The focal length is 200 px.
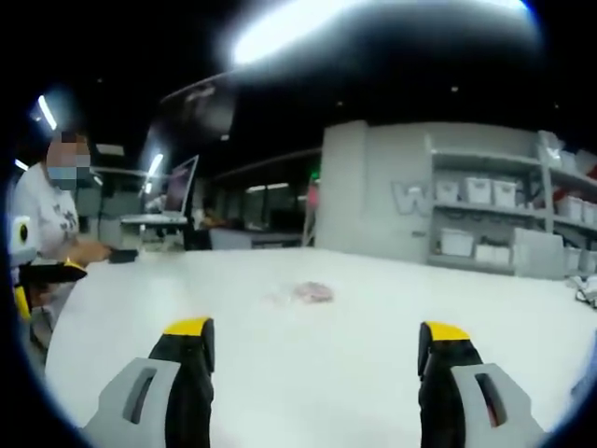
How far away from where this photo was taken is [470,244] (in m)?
1.657

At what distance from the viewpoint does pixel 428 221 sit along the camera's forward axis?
1.797 m

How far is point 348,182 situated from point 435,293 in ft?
8.085

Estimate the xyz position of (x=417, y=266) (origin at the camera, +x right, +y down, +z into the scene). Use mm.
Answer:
(530, 167, 870)

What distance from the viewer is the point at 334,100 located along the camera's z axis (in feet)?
7.894

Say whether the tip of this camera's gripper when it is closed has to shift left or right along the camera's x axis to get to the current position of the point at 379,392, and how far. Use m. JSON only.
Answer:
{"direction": "right", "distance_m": 0.055}

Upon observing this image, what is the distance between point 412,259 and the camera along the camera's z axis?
2.321m

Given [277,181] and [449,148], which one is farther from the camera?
[277,181]

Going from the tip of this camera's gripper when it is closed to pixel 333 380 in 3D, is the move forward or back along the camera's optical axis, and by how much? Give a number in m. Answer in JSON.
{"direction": "forward", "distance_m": 0.030}

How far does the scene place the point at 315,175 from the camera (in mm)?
3284

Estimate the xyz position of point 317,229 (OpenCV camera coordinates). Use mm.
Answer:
(119, -50, 2972)

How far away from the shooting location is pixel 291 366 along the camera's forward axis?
17.7 cm

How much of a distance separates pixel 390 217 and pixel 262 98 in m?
2.574

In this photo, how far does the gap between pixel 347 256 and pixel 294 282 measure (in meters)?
0.632

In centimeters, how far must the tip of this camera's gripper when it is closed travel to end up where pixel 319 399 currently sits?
9.1

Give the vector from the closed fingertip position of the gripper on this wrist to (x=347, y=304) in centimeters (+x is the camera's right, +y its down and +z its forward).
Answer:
(6.4, 8.9, 24.7)

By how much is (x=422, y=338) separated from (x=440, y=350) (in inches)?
1.03

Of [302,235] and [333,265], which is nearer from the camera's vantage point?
[333,265]

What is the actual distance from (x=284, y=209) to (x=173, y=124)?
2949 millimetres

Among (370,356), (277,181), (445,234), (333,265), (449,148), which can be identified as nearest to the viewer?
(370,356)

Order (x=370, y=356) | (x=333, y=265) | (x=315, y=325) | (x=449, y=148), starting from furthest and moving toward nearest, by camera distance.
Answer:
(x=449, y=148)
(x=333, y=265)
(x=315, y=325)
(x=370, y=356)

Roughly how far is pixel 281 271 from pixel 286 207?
119.29 inches

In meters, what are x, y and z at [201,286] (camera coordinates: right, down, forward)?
(-0.231, 0.115, 0.372)

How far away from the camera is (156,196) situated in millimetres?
3091

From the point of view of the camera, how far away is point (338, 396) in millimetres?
134

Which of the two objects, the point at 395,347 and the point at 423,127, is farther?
the point at 423,127

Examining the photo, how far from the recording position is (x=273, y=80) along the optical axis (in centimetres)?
206.8
